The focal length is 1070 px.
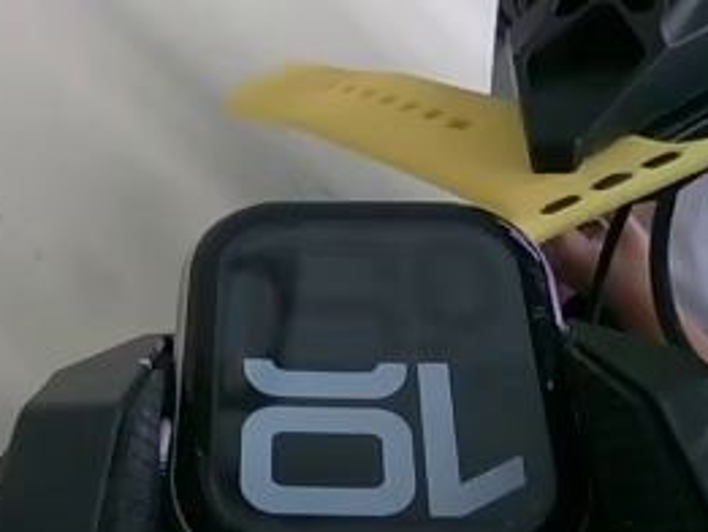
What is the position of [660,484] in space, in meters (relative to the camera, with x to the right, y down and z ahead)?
(0.021, 0.015, 0.076)

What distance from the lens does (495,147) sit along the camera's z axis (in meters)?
0.14

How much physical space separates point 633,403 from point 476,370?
0.01 m

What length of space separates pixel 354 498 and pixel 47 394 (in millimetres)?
27

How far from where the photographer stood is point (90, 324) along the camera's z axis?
21.3 centimetres

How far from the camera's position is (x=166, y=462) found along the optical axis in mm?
91

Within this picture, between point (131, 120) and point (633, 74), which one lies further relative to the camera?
point (131, 120)

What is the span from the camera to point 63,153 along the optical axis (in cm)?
23.6

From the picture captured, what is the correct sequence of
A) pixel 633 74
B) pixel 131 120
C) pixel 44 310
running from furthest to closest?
pixel 131 120 > pixel 44 310 > pixel 633 74

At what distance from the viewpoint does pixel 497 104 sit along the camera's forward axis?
15.1cm

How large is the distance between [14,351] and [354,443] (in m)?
0.12

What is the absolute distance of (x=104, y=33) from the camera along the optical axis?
276 mm

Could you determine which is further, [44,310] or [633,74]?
[44,310]

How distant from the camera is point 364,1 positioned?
437mm

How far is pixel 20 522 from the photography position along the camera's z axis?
0.225ft

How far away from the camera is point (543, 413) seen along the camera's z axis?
90mm

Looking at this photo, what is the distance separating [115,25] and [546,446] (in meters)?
0.23

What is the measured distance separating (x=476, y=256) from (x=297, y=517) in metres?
0.03

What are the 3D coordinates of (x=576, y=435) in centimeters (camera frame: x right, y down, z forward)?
(1.8, 1.4, 9.1)

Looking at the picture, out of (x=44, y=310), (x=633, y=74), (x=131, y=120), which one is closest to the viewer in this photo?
(x=633, y=74)

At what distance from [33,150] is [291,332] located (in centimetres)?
15.3

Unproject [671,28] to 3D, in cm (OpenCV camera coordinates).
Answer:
(3.9, -2.9, 13.3)
